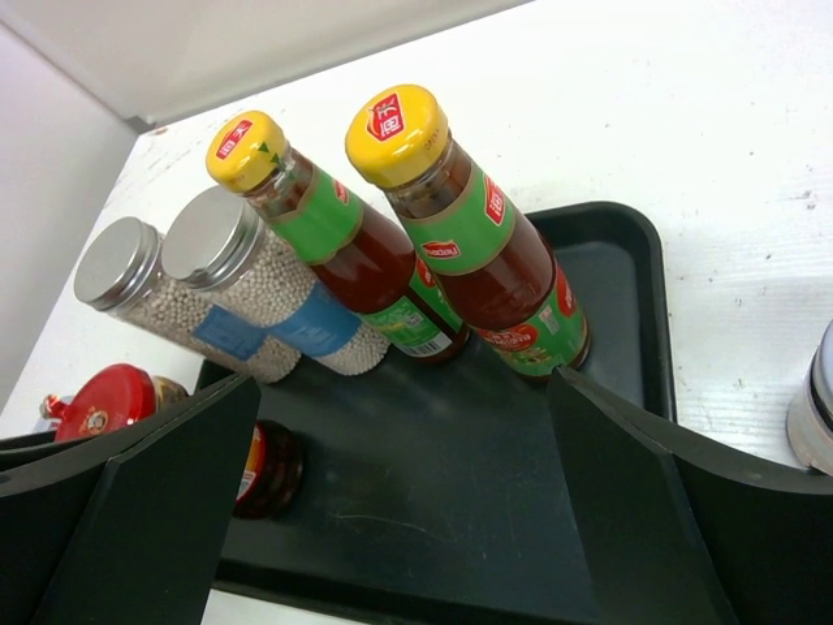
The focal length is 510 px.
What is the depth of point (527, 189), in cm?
36.6
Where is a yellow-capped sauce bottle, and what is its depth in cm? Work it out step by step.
Location: (499, 274)
Edges: (429, 266), (512, 204)
Apparent size = sqrt((512 - 429)^2 + (266 - 204)^2) = 104 px
Actual size: about 4.0 cm
Distance = focal length * actual size / apparent size = 510 * 4.0 / 104 = 19.6 cm
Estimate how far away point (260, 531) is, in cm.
34.8
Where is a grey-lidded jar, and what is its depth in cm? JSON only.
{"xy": [221, 250], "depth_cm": 24.6}
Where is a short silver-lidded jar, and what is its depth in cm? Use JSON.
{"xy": [811, 409], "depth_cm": 17.9}
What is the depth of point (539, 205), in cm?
35.6
